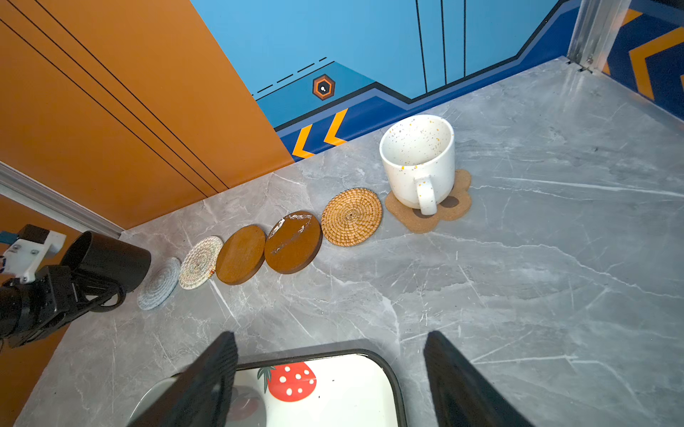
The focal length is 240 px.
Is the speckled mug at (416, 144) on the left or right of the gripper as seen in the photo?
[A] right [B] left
A
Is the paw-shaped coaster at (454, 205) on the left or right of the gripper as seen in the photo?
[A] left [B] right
B
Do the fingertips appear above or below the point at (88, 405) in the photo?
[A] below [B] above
B
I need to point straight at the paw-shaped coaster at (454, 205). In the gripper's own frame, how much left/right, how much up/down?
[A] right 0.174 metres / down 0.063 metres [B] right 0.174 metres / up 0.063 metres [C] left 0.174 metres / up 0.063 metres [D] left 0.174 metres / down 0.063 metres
A
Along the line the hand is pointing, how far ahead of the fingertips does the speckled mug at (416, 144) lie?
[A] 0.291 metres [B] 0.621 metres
A
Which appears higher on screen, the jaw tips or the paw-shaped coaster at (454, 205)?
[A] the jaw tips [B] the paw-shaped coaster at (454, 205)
B
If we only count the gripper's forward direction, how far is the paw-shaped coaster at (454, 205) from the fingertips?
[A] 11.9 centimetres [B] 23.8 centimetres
B
